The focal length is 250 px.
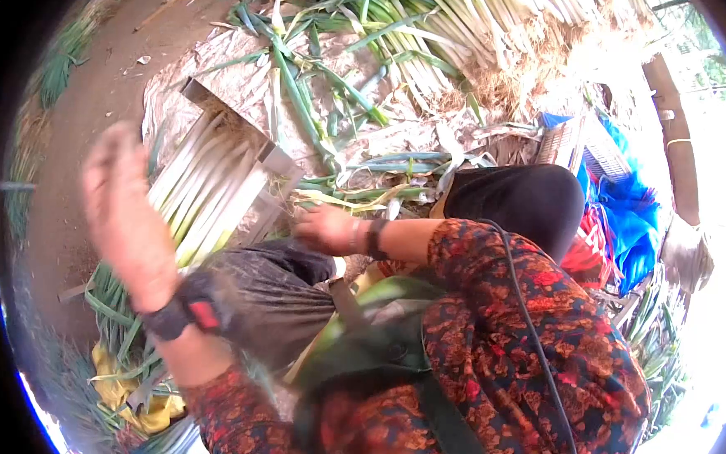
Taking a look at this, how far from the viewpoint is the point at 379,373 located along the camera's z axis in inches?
8.88

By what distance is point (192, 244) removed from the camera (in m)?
0.456

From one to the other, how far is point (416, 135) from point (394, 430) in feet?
2.397

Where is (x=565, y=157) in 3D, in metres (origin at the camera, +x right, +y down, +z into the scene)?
(0.618, -0.224, 0.580)

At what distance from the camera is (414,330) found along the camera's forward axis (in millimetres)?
254

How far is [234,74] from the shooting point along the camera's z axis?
680 millimetres

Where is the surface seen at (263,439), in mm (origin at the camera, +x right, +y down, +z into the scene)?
(-110, 219, 181)

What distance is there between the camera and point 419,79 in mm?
688

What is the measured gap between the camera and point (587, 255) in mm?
531

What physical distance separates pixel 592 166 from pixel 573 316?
94.4cm

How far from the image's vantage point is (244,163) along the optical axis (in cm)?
46.3

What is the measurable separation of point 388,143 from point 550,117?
68.1 cm

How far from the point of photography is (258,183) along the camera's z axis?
1.581 feet

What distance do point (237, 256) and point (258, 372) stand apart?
16.3 centimetres

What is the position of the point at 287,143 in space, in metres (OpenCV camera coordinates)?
(-0.227, -0.250, 0.708)

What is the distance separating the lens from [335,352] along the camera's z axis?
270 mm

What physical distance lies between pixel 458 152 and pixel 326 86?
45.2 cm

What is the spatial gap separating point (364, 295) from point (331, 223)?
0.429ft
